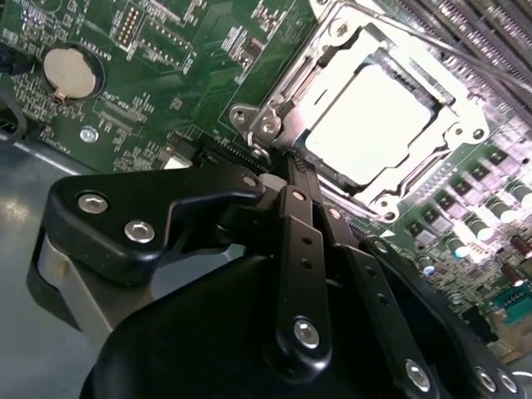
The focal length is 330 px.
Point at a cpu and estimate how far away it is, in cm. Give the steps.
Pixel: (370, 117)
Edge pixels: (336, 169), (404, 87)
Size in the image = √((404 - 336)² + (169 - 87)²) = 107 px
Physical size ≈ 4.4 cm
Distance = focal length · physical size / size in the image = 330 · 4.4 / 107 = 13.6 cm
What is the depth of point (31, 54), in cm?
13.3
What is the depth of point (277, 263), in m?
0.084
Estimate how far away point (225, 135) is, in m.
0.152
